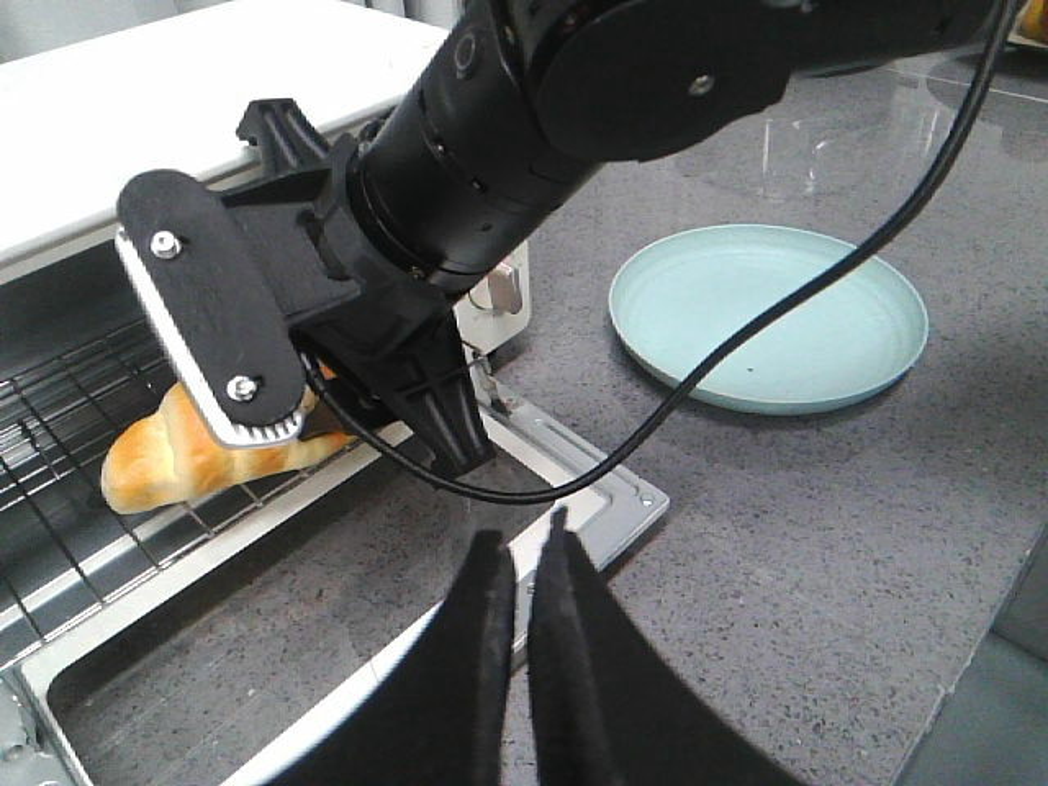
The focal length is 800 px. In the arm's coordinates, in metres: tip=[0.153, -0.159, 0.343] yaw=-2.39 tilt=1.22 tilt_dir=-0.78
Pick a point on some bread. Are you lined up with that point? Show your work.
Bread: at (166, 462)
Going straight down, the gripper lands: below the picture
Gap right in the picture ≈ -0.159 m
Gap up in the picture ≈ 0.167 m
Picture right, in the arm's axes = (cos(yaw), sin(yaw)) = (cos(-2.39), sin(-2.39)) = (-0.731, -0.683)
Picture up, in the arm's axes = (-sin(yaw), cos(yaw)) = (0.683, -0.731)
Move = gap right * picture right + gap up * picture up = -0.159 * (-0.731, -0.683) + 0.167 * (0.683, -0.731) = (0.230, -0.013) m
Target = tip + move = (0.153, -0.159) + (0.230, -0.013) = (0.383, -0.172) m
Distance to move = sqrt(0.230^2 + (-0.013)^2) = 0.230 m
Lined up (within 0.02 m)? 0.230 >= 0.02, so no
